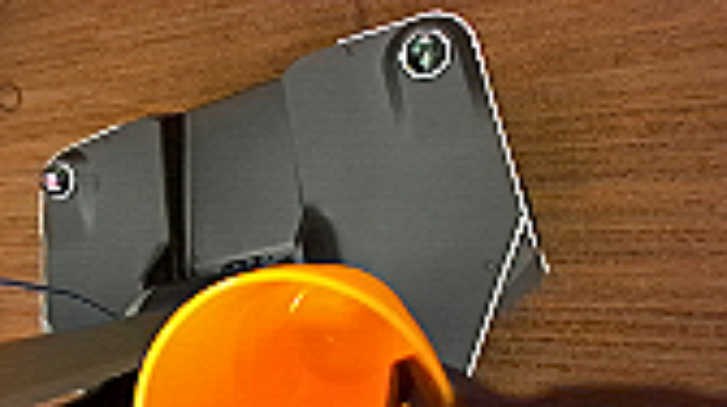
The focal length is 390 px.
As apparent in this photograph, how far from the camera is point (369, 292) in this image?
12.0cm

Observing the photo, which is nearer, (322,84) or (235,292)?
(235,292)

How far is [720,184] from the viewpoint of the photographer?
519mm

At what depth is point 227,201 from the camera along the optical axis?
524 mm

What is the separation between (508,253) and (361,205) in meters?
0.16

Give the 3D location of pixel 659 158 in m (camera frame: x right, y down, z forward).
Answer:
(0.421, -0.065, 0.553)

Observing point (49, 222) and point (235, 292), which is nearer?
point (235, 292)

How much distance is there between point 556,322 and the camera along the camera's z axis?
59.0cm

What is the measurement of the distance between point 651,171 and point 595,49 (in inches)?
7.60

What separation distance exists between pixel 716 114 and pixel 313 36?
61.9 cm

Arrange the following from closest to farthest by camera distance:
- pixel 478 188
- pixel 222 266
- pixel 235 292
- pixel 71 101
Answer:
1. pixel 235 292
2. pixel 478 188
3. pixel 222 266
4. pixel 71 101

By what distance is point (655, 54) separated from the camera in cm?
55.5

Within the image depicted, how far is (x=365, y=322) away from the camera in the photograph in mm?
156

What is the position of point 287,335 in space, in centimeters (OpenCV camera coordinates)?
(-3.1, 5.4, 16.1)

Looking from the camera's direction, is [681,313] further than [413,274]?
Yes

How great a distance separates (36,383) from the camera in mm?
187

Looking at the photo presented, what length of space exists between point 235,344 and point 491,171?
322 mm

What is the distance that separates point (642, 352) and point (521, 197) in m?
0.37

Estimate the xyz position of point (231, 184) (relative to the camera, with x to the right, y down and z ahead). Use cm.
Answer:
(-17.7, -2.7, 52.8)

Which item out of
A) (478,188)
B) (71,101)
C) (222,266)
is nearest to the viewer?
(478,188)

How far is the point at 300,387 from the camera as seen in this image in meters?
0.16

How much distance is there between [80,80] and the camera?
851mm

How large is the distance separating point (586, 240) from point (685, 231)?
127 millimetres
